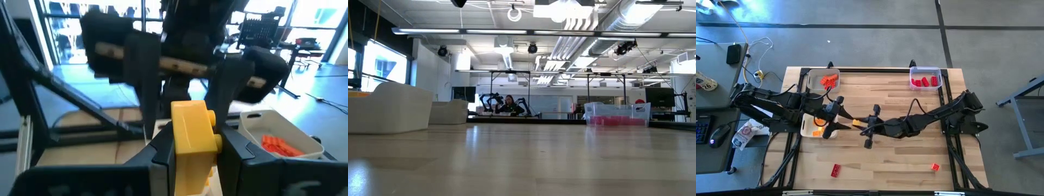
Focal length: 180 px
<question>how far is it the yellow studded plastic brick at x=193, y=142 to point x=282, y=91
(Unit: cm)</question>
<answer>340.7</answer>
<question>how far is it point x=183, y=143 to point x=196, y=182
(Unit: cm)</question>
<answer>3.5</answer>
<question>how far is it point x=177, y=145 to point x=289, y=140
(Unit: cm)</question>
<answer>56.3</answer>
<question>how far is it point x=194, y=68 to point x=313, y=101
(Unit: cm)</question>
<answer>332.3</answer>
